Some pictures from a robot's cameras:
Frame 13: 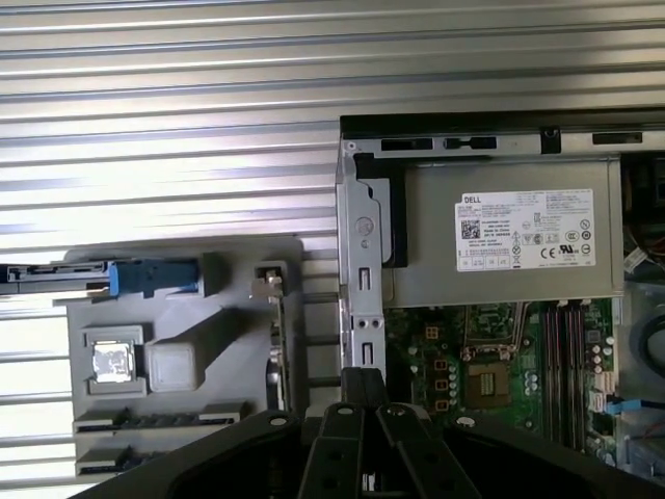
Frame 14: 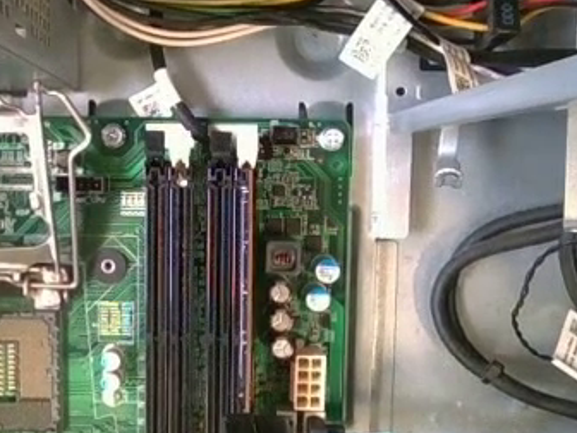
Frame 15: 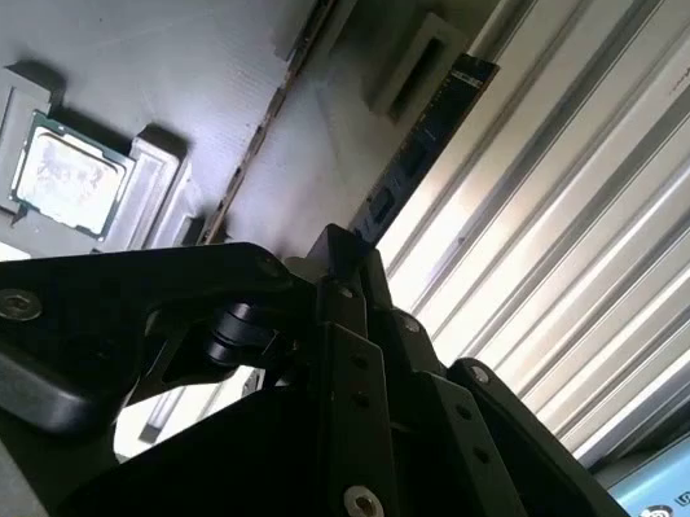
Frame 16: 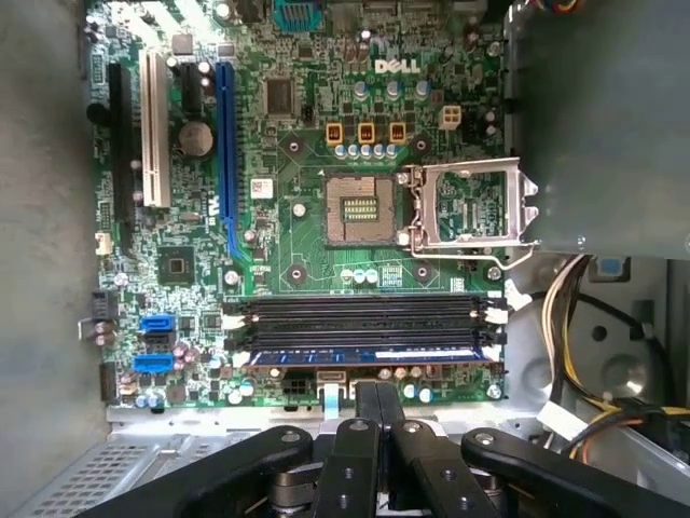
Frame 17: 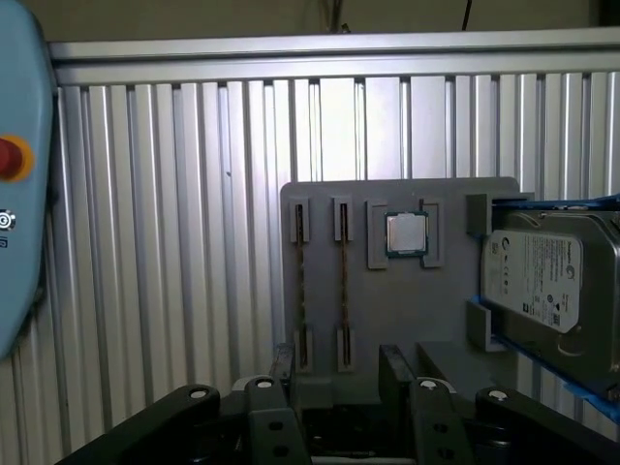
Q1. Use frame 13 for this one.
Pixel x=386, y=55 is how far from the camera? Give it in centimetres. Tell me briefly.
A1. 37.8cm from the camera.

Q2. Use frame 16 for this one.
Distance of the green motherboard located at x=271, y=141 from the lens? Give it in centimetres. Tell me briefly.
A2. Roughly 24.9cm from the viewpoint.

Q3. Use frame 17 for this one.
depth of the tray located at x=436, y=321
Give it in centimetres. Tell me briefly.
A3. 33.6cm or so.

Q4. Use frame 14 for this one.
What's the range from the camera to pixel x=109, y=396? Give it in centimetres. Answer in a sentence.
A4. The depth is 22.5cm.

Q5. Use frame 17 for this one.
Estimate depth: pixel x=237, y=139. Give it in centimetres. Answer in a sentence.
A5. The depth is 33.1cm.

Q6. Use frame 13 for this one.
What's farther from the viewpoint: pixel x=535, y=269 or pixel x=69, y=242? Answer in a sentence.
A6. My answer is pixel x=69, y=242.

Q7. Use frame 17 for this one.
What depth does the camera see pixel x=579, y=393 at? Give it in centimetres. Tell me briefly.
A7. 21.6cm.

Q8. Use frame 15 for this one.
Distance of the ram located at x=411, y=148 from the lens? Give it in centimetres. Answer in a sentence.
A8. The camera is 14.7cm from the ram located at x=411, y=148.

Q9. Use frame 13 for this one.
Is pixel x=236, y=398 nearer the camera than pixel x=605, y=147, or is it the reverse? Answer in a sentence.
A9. Pixel x=605, y=147 is closer to the camera.

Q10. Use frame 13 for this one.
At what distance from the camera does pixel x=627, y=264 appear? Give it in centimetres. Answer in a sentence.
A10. Its depth is about 34.6cm.

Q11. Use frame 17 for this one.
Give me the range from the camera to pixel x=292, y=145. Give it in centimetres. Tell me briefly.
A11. 33.2cm from the camera.

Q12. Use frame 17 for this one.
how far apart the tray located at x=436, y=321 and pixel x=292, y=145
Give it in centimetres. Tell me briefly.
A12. roughly 19.9cm

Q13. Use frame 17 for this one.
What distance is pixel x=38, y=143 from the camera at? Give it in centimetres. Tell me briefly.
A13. About 30.0cm from the camera.

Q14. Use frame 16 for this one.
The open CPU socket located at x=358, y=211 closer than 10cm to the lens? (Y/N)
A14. N

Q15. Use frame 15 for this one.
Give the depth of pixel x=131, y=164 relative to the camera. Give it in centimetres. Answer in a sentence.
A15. The camera is 18.6cm from pixel x=131, y=164.

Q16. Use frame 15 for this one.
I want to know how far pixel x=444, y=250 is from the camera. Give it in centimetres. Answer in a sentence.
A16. The camera is 22.8cm from pixel x=444, y=250.

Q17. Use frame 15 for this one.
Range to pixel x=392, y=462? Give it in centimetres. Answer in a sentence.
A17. It's about 7.0cm away.

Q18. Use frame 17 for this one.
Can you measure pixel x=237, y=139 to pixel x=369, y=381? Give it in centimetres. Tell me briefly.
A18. Just about 24.2cm.

